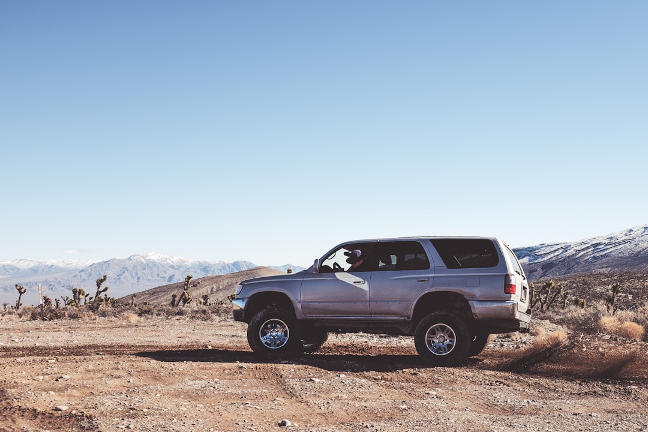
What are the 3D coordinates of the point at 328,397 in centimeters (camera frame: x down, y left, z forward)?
(228, -6, 753)

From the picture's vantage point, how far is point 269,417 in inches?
254

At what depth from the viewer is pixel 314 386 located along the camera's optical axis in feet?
26.9

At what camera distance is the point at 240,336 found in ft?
54.0

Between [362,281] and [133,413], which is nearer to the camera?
[133,413]

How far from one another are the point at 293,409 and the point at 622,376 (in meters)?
5.56

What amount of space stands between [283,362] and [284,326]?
2.93 ft

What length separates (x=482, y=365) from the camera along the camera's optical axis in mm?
10336

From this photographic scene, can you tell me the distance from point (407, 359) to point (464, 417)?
4508mm

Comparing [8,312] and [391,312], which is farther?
[8,312]

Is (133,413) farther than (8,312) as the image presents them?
No

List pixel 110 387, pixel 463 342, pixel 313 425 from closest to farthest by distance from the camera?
pixel 313 425
pixel 110 387
pixel 463 342

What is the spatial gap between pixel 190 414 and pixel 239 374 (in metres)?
2.50

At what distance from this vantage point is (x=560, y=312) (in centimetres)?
3073

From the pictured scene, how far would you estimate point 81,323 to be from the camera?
2153 centimetres

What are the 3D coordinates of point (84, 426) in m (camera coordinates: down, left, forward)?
(2.07, 2.35, 5.89)

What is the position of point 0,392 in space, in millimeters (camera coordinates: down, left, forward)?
(2113, 3876, 7199)

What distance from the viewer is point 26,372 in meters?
8.55

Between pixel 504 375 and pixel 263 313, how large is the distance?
4.38 m

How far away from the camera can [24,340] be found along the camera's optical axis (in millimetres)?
14648

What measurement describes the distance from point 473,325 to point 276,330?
11.7 ft

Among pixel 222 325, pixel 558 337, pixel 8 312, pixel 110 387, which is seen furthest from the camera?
pixel 8 312

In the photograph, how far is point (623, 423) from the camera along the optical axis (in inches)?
260
